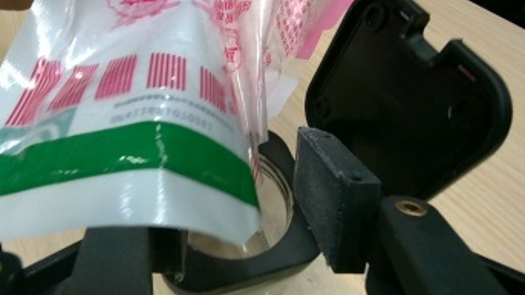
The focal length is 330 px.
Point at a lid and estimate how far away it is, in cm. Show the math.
Location: (409, 103)
Opposite edges: (333, 41), (477, 164)
Apparent size = √((477 - 333)² + (164 - 41)²) = 189 px
Physical size ≈ 7.0 cm
Distance = focal length · physical size / apparent size = 330 · 7.0 / 189 = 12.2 cm
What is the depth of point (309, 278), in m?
0.209
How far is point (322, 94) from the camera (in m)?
0.154
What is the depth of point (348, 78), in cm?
13.7
